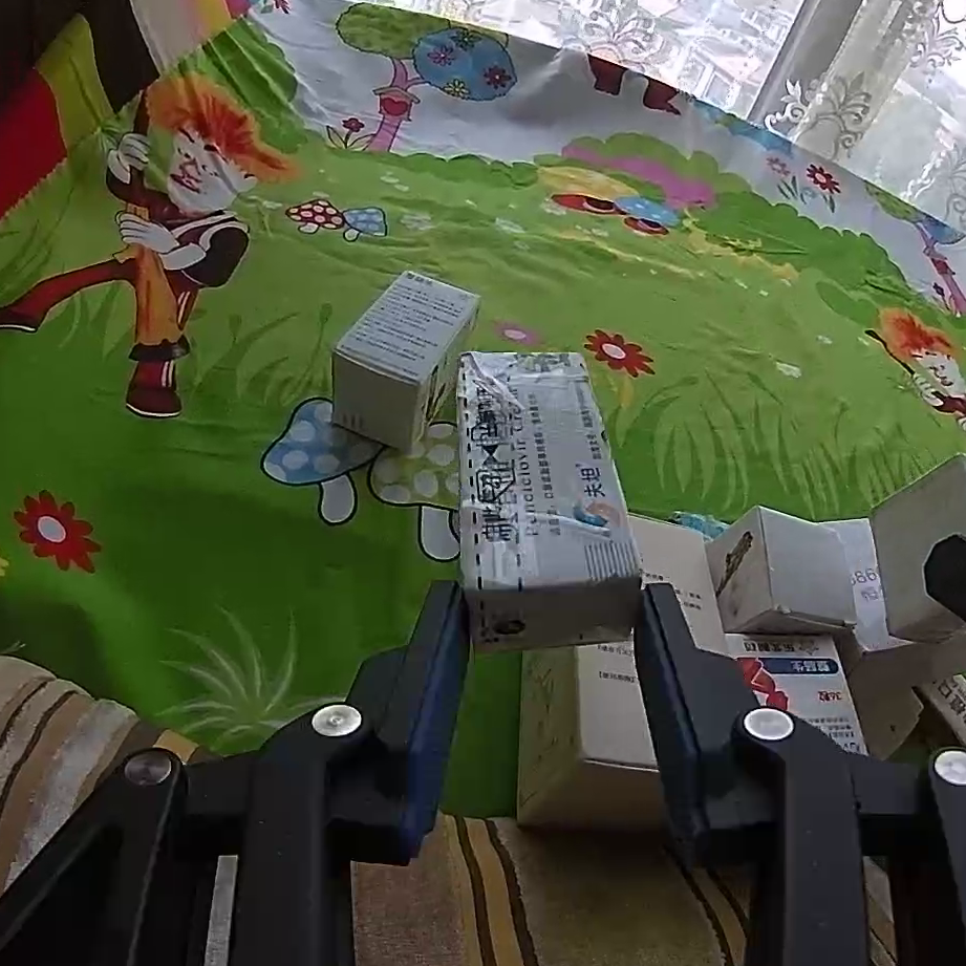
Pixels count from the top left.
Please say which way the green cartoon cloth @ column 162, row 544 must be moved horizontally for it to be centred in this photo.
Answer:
Right
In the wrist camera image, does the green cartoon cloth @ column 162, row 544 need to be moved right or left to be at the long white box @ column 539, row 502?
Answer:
Right
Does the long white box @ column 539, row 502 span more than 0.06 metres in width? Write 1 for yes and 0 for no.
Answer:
0
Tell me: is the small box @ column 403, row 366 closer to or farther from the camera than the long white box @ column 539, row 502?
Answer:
Farther
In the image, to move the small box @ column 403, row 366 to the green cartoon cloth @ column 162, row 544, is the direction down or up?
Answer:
Down
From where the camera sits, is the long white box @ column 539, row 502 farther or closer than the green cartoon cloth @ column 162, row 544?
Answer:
Closer
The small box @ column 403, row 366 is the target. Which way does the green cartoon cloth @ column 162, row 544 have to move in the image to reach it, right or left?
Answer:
Right
